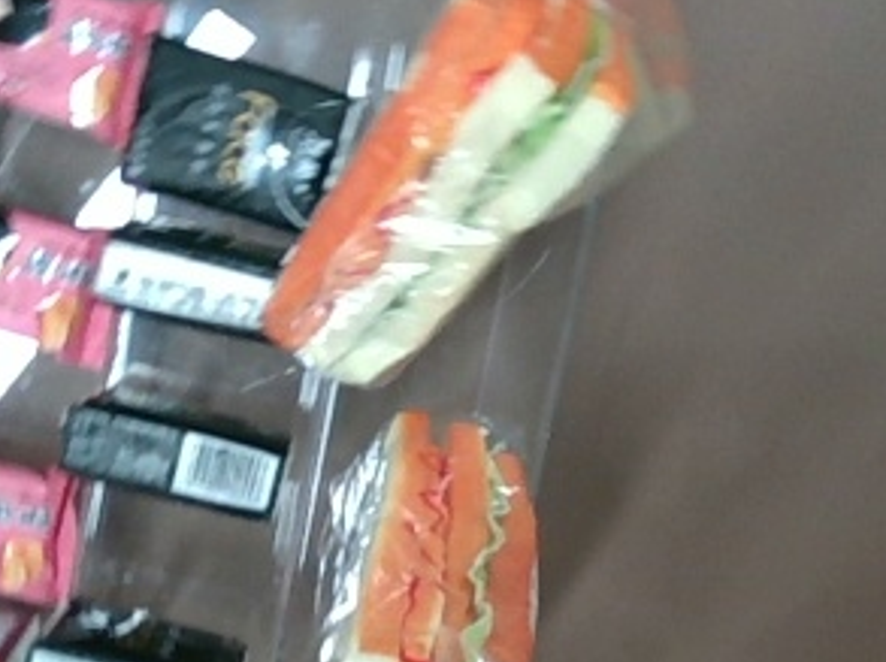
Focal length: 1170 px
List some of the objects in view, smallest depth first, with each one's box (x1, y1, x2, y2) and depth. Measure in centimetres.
- black box: [94, 227, 281, 336]; 37.7 cm
- black box: [60, 396, 287, 517]; 38.8 cm
- black box: [121, 39, 351, 230]; 39.4 cm

